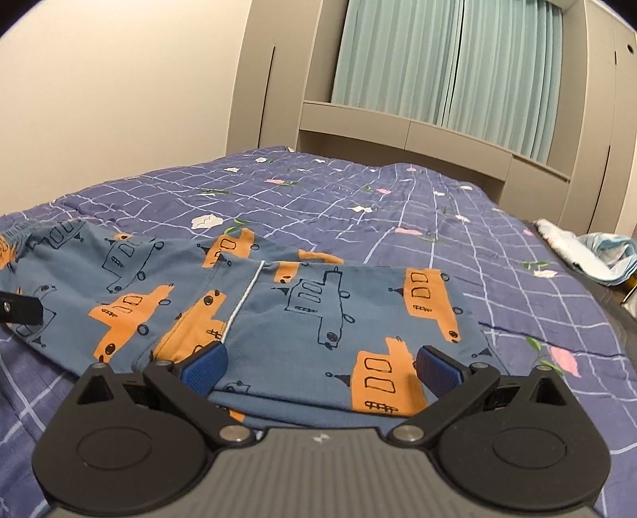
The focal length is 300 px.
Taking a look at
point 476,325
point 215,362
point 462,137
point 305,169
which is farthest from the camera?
point 462,137

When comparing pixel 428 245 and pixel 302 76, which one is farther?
pixel 302 76

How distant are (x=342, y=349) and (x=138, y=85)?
1.61 meters

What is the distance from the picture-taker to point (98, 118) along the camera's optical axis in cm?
90.3

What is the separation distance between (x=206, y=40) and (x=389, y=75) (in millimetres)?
1324

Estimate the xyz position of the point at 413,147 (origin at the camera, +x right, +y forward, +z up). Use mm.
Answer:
(547, 1591, 786)

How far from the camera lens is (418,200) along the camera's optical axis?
0.64 metres

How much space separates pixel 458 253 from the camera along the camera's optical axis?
372mm

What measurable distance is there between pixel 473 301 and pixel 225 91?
2061mm

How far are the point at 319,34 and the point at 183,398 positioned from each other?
214.8 centimetres

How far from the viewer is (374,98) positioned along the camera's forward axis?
190.4 centimetres

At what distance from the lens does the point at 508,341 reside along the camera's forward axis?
211mm

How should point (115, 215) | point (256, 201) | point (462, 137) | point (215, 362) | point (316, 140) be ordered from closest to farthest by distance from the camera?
point (215, 362) < point (115, 215) < point (256, 201) < point (462, 137) < point (316, 140)

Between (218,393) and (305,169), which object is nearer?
(218,393)

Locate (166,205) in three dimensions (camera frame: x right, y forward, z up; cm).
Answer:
(-23.2, 38.6, 10.9)

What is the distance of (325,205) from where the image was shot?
0.53 m

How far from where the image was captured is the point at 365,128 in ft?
5.34

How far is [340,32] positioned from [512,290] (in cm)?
241.9

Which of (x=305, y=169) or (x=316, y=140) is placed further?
(x=316, y=140)

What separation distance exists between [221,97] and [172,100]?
0.46m

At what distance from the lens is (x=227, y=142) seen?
6.201 ft

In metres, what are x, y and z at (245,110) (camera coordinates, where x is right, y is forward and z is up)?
(-0.536, 1.757, 1.161)

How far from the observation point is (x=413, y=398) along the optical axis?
0.14 meters
